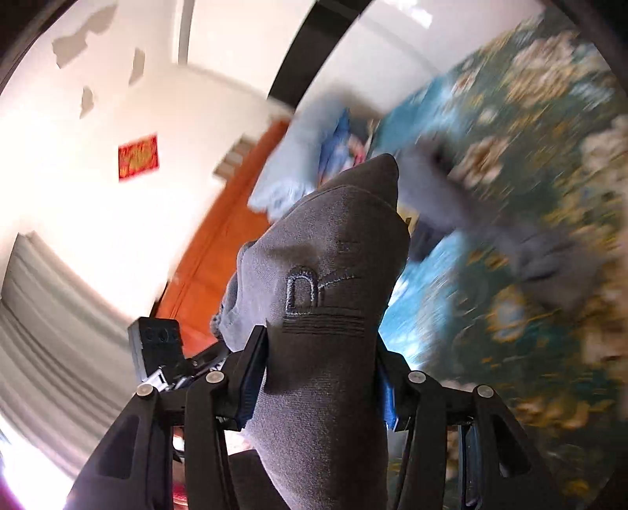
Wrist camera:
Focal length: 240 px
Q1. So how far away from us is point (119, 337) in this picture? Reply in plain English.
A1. The camera sees point (119, 337) at a depth of 1114 mm.

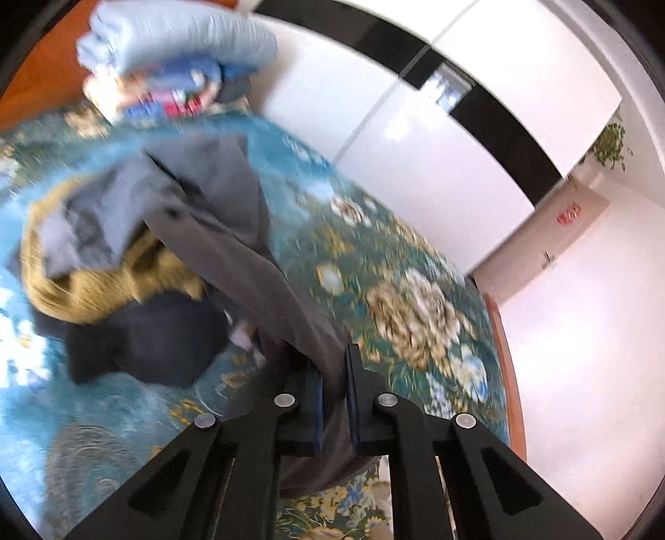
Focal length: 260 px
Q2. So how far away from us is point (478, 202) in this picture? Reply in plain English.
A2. The camera sees point (478, 202) at a depth of 1201 mm.

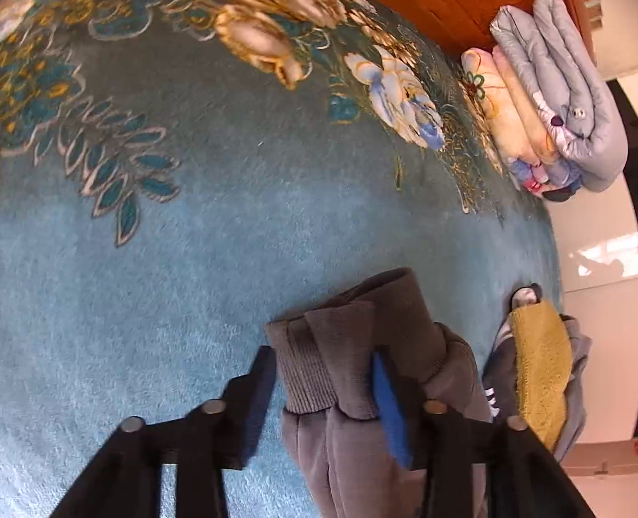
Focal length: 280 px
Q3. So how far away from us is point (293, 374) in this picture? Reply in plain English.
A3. The camera sees point (293, 374) at a depth of 132 mm.

